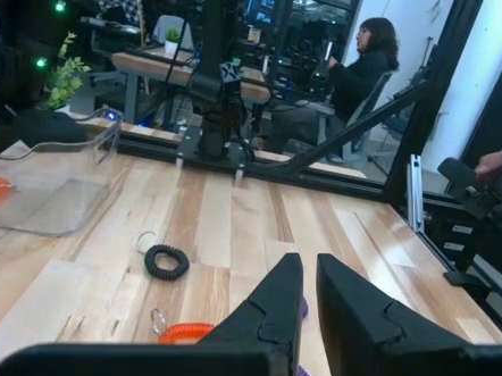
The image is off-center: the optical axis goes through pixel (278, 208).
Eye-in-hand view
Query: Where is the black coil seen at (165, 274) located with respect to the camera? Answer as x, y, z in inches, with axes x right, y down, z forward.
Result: [-4.4, 2.6, 14.3]
